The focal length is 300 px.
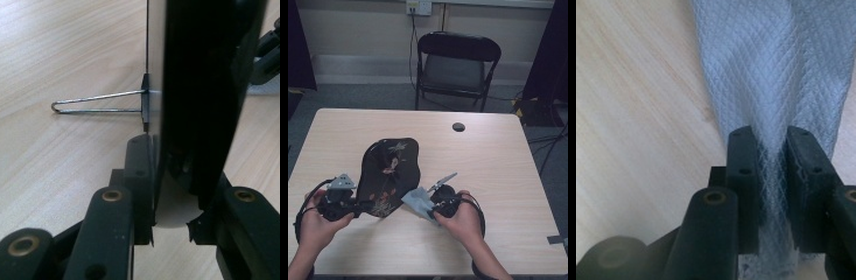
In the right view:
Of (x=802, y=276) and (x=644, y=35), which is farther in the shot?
(x=644, y=35)

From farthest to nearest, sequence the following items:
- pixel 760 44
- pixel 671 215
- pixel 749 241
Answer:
pixel 671 215 > pixel 760 44 > pixel 749 241

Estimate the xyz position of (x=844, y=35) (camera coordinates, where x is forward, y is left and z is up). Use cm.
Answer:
(9.4, -4.3, 3.5)

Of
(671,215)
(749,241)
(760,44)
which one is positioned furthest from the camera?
(671,215)

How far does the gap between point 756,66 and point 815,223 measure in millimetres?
52

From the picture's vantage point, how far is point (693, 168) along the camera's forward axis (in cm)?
12.8

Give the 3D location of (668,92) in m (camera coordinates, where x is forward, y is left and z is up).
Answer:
(0.136, 0.021, 0.022)

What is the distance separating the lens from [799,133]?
9.1cm

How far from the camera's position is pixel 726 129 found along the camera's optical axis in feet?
0.356

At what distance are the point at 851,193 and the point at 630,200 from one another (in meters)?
0.095

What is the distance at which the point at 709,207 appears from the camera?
0.064 metres

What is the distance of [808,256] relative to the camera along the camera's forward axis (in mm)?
94

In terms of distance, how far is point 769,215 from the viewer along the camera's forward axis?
9.2cm

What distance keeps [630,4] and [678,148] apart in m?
0.077

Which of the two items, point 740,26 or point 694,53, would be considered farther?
point 694,53

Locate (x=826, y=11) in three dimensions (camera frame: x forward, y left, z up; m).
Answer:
(0.095, -0.038, 0.044)

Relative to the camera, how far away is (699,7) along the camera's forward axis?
0.109 metres

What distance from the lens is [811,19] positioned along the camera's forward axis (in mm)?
97

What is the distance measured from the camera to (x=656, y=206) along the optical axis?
0.129m

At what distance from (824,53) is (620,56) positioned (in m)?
0.096

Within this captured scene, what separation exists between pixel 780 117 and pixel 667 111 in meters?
0.060

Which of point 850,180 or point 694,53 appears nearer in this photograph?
point 850,180

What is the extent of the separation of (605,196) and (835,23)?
0.116 metres
